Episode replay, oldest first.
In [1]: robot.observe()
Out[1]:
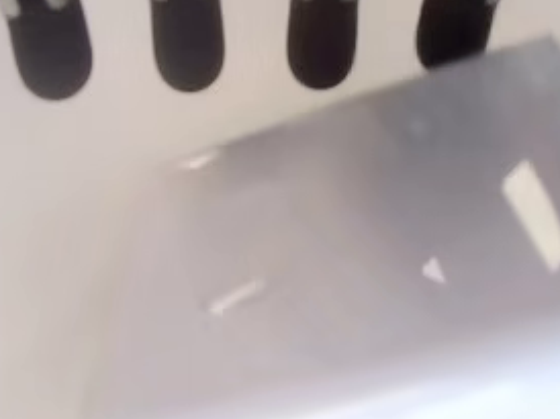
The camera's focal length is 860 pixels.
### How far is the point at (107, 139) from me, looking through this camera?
20.6 centimetres.

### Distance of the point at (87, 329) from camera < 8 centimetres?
No.

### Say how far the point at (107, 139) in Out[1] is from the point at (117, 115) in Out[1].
1.4 centimetres.

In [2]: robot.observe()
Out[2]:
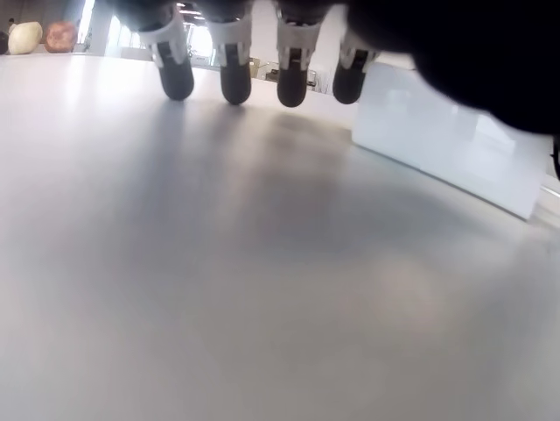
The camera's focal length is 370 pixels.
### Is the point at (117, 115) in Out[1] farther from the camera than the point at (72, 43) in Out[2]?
No.

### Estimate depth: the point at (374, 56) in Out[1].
18.5 centimetres.

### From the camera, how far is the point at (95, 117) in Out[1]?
22.2 centimetres.

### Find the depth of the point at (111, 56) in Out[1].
26.1 centimetres.

